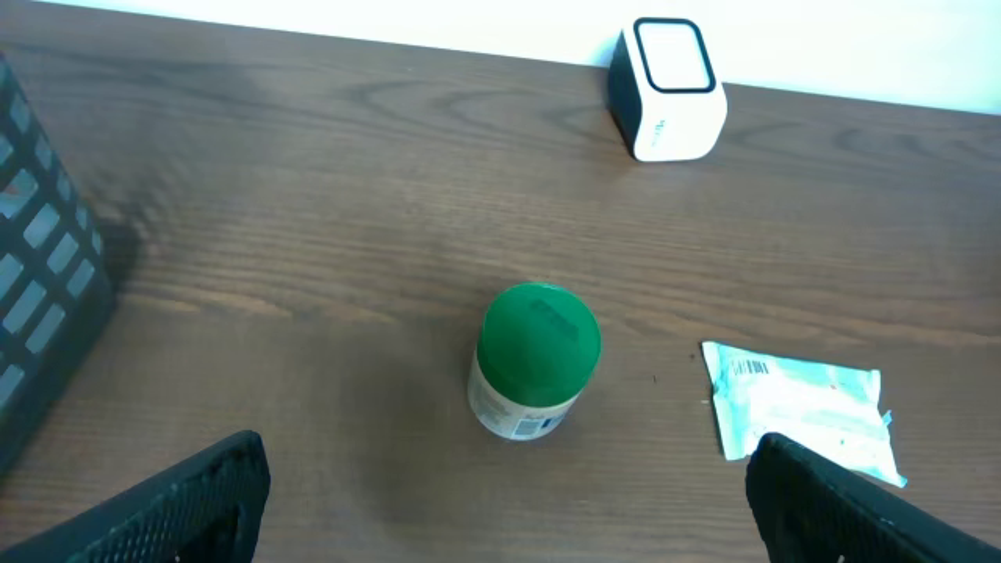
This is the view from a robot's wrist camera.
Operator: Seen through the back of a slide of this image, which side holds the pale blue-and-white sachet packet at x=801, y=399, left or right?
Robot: left
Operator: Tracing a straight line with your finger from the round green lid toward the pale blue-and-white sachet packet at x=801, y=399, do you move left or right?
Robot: right
